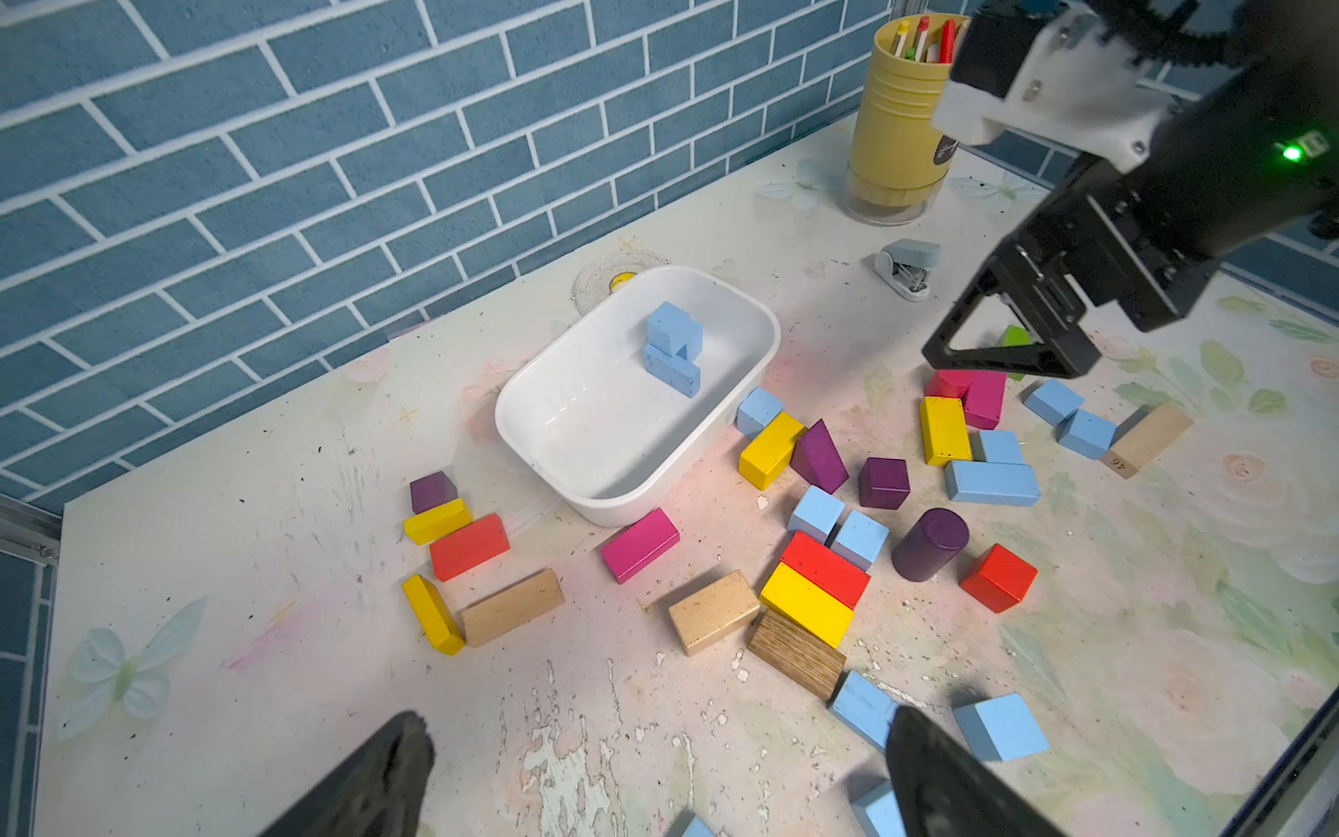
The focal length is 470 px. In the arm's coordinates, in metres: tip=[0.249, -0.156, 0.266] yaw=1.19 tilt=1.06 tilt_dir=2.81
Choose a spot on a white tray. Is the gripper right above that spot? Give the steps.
White tray: at (607, 431)
Going straight down, the gripper lands at: (684, 762)
Error right in the picture ≈ -0.064 m
Error up in the picture ≈ 0.247 m
Picture right, in the arm's axes = (cos(yaw), sin(yaw)) = (cos(1.19), sin(1.19)) = (0.372, 0.928)
Picture up, in the arm's axes = (-sin(yaw), cos(yaw)) = (-0.928, 0.372)
Move = error right × picture right + error up × picture up = -0.064 × (0.372, 0.928) + 0.247 × (-0.928, 0.372) = (-0.253, 0.032) m
Goal = tip + move = (0.249, -0.156) + (-0.253, 0.032) = (-0.004, -0.124) m
Distance to move = √((-0.253)² + 0.032²) = 0.255 m
Lined up (within 0.02 m)? 0.255 ≥ 0.02, so no
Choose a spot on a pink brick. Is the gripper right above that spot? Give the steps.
Pink brick: at (648, 538)
Going straight down, the gripper lands at: (684, 762)
Error right in the picture ≈ -0.023 m
Error up in the picture ≈ 0.141 m
Picture right, in the arm's axes = (cos(yaw), sin(yaw)) = (cos(1.19), sin(1.19)) = (0.372, 0.928)
Picture up, in the arm's axes = (-sin(yaw), cos(yaw)) = (-0.928, 0.372)
Move = error right × picture right + error up × picture up = -0.023 × (0.372, 0.928) + 0.141 × (-0.928, 0.372) = (-0.139, 0.031) m
Goal = tip + move = (0.249, -0.156) + (-0.139, 0.031) = (0.110, -0.125) m
Distance to move = √((-0.139)² + 0.031²) = 0.142 m
Lined up (within 0.02 m)? 0.142 ≥ 0.02, so no
